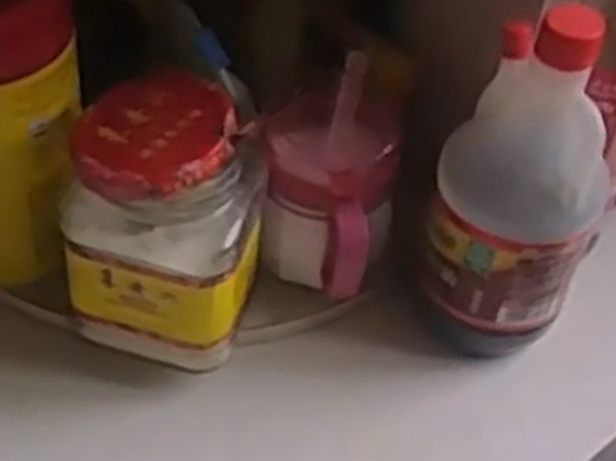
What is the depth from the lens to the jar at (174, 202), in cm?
62.2
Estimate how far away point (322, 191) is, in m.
0.62
